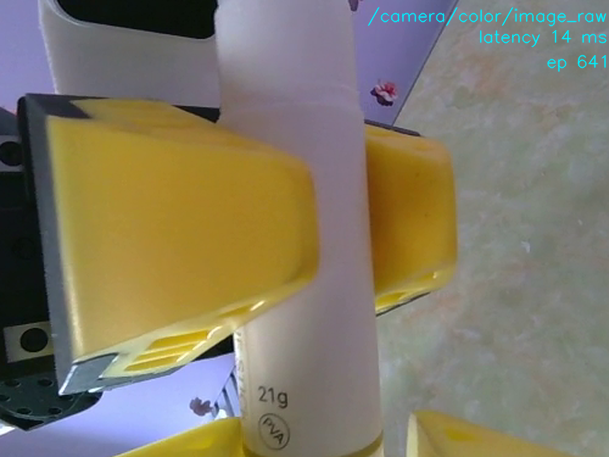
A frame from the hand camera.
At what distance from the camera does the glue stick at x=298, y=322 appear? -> Close to 2.7 inches.
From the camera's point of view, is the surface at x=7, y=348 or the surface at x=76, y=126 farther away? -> I'd go with the surface at x=7, y=348.
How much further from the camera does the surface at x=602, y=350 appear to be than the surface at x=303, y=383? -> 9.0 inches.
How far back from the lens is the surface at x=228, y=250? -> Around 2.3 inches.
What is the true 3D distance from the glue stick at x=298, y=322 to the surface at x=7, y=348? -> Close to 3.3 inches.
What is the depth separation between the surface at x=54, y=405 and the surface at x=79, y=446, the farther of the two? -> It's 20.2 inches farther away.
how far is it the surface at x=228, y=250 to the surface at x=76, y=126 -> I get 1.1 inches.
